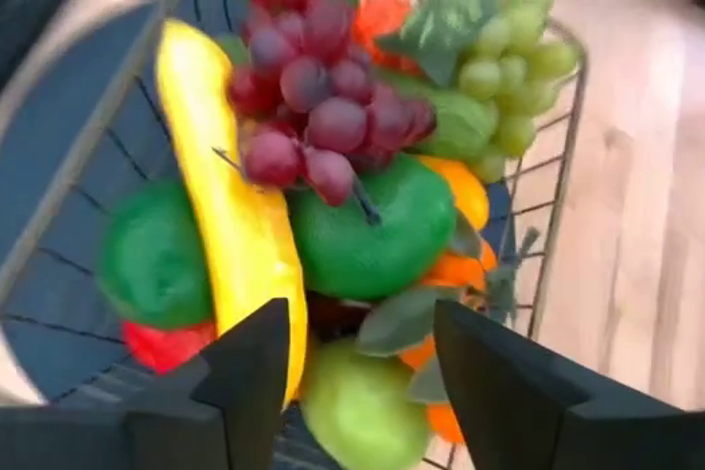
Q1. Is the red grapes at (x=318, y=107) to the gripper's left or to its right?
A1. Left.

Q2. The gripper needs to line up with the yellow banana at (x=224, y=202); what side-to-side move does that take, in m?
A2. Left: 0.046 meters.

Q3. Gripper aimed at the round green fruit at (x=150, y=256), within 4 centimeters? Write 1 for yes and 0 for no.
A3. 0

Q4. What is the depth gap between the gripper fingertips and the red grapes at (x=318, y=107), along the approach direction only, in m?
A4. 0.053 meters.

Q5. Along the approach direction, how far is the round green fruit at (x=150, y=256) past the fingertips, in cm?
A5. 6.5 centimeters.

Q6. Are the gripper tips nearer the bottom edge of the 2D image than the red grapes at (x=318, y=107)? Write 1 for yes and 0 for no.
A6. 1.

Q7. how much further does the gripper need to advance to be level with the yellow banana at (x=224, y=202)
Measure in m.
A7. 0.062 meters.

